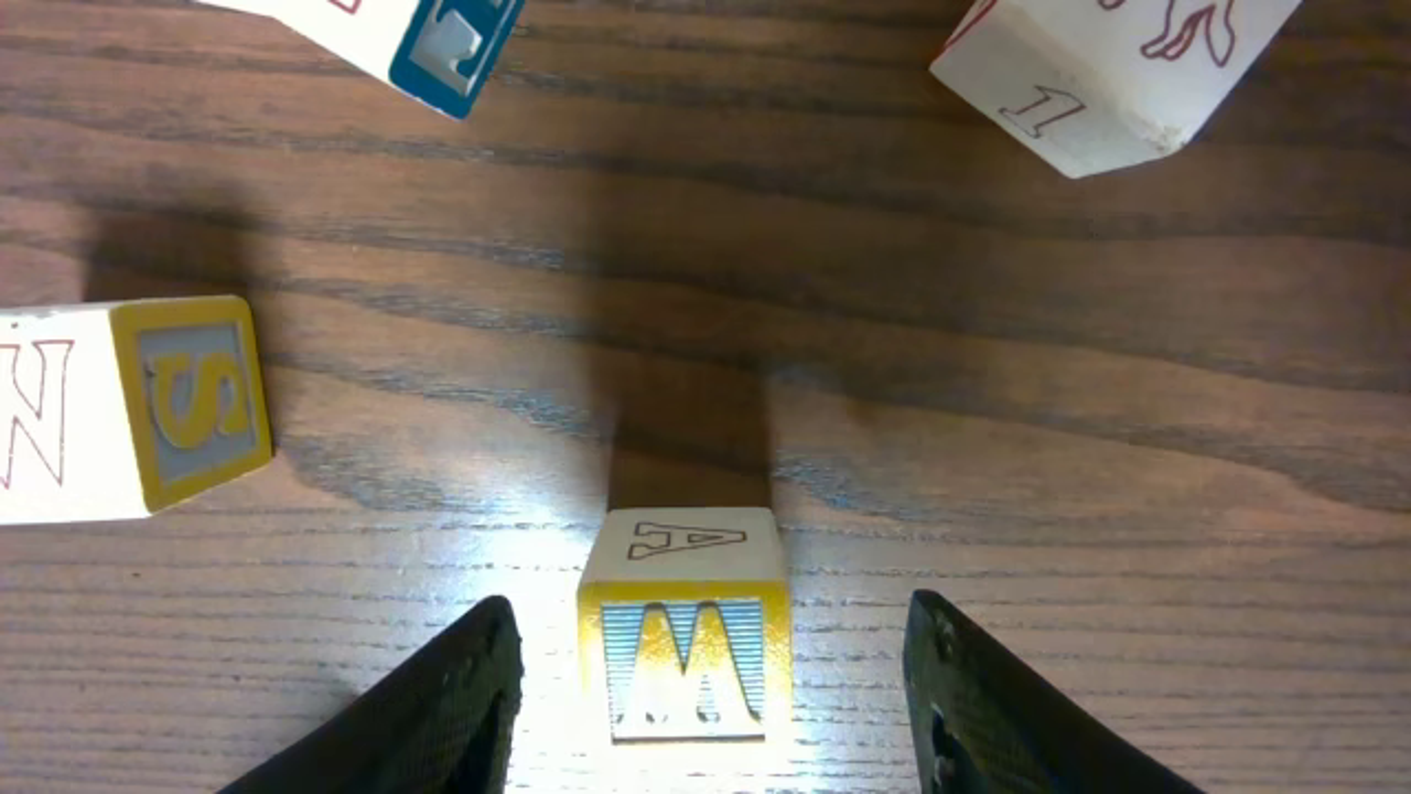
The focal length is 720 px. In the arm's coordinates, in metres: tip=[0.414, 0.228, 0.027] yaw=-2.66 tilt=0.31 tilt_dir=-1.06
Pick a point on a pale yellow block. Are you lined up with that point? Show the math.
Pale yellow block: pixel (135, 420)
Going straight down, the gripper lands at: (697, 647)
Gap right in the picture ≈ -0.077 m
Gap up in the picture ≈ 0.030 m
Picture right, in the arm's axes = (cos(yaw), sin(yaw)) = (cos(-2.66), sin(-2.66)) = (-0.886, -0.463)
Picture up, in the arm's axes = (-sin(yaw), cos(yaw)) = (0.463, -0.886)
Move = gap right × picture right + gap up × picture up = -0.077 × (-0.886, -0.463) + 0.030 × (0.463, -0.886) = (0.082, 0.009) m
Target = tip + move = (0.414, 0.228) + (0.082, 0.009) = (0.496, 0.237) m
Distance to move = √(0.082² + 0.009²) = 0.082 m
Lined up (within 0.02 m)? 0.082 ≥ 0.02, so no
